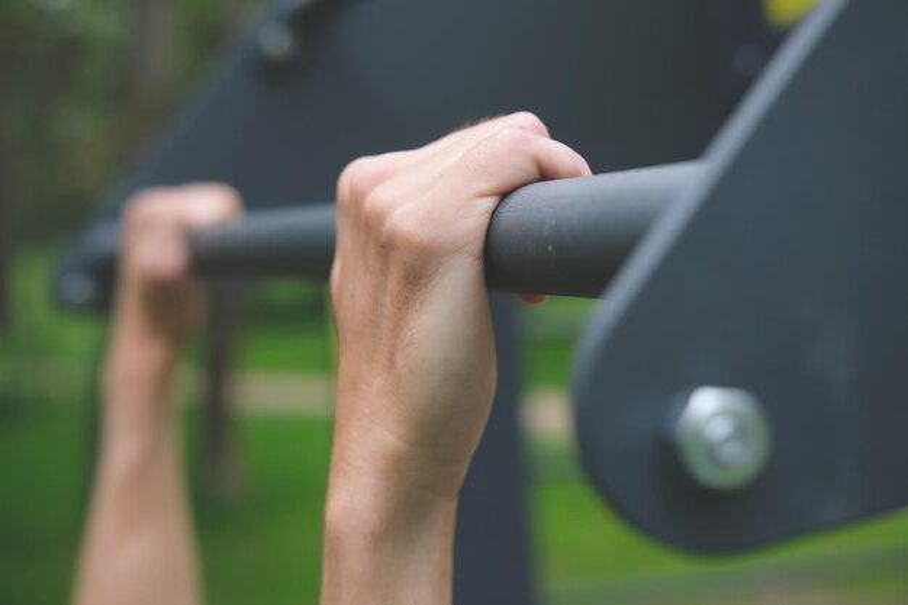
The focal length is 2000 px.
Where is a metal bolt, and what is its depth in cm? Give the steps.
Location: (723, 437)
Endpoints: (710, 386), (736, 488)
Size in the image = sqrt((736 - 710)**2 + (488 - 386)**2) = 105 px
Physical size ~ 3.1 cm
Depth = focal length * physical size / size in the image = 2000 * 3.1 / 105 = 59.0 cm
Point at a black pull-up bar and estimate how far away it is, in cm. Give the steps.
Location: (518, 232)
Endpoints: (196, 254), (701, 171)
Size in the image = sqrt((701 - 196)**2 + (254 - 171)**2) = 512 px
Physical size ~ 18.1 cm
Depth = focal length * physical size / size in the image = 2000 * 18.1 / 512 = 70.7 cm
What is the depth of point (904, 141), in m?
0.599
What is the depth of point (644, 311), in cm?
58.1
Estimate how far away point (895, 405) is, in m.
0.612
